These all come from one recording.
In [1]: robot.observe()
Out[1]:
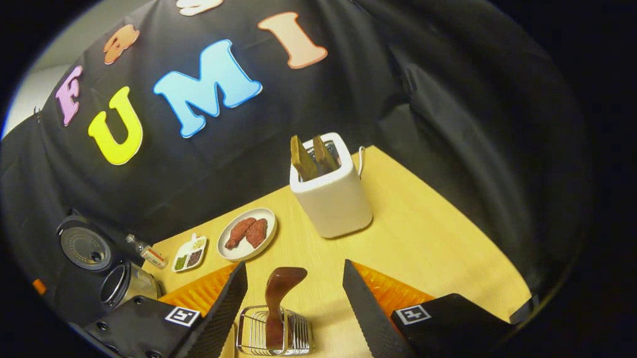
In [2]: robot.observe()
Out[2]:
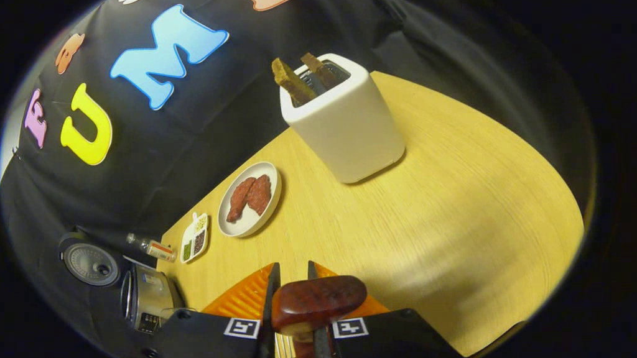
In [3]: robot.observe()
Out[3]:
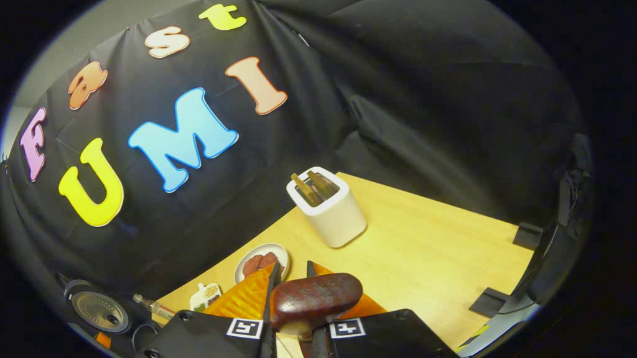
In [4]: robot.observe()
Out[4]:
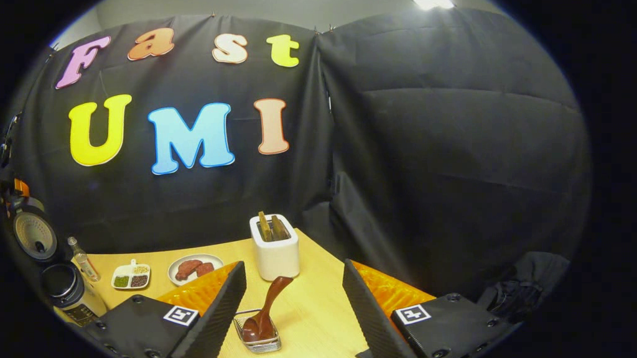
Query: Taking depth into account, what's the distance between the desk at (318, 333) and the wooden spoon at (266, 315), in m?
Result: 0.161
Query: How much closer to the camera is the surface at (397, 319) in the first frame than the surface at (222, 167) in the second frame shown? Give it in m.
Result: 0.600
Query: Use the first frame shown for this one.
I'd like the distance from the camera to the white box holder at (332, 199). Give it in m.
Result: 0.351
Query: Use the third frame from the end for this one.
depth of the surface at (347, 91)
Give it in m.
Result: 0.191
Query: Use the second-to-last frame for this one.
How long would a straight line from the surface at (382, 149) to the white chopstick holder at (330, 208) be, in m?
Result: 0.605
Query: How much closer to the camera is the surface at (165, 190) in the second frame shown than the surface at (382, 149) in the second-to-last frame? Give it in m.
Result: 0.286
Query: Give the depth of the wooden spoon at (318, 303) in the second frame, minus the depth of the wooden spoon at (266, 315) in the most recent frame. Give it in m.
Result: -0.208
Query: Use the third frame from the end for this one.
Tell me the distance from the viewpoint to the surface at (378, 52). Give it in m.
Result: 0.551
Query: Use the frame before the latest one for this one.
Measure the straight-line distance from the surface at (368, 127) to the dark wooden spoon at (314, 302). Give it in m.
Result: 0.935
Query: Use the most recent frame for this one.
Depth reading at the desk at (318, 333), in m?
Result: 0.325
